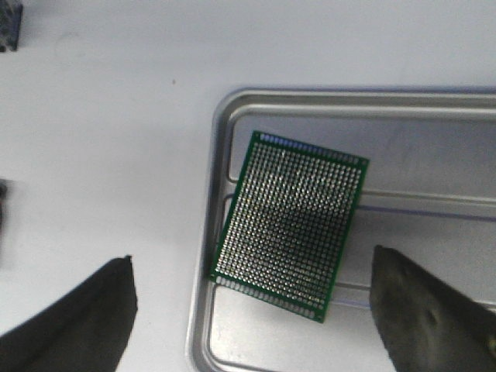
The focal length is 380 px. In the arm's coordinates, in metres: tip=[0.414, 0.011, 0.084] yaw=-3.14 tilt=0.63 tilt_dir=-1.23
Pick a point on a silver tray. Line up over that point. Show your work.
Silver tray: at (428, 201)
Spot straight below the gripper: (286, 274)
Offset right in the picture: about 0.066 m
Offset up in the picture: about 0.031 m
Picture right, in the arm's axes = (cos(yaw), sin(yaw)) = (cos(-3.14), sin(-3.14)) = (-1.000, -0.002)
Picture up, in the arm's axes = (-sin(yaw), cos(yaw)) = (0.002, -1.000)
Move = offset right * picture right + offset up * picture up = 0.066 * (-1.000, -0.002) + 0.031 * (0.002, -1.000) = (-0.066, -0.031) m
Target = tip + move = (0.414, 0.011) + (-0.066, -0.031) = (0.348, -0.020) m
Length of the move = sqrt((-0.066)^2 + (-0.031)^2) = 0.073 m
Lined up before the move (within 0.02 m)? 0.073 >= 0.02, so no
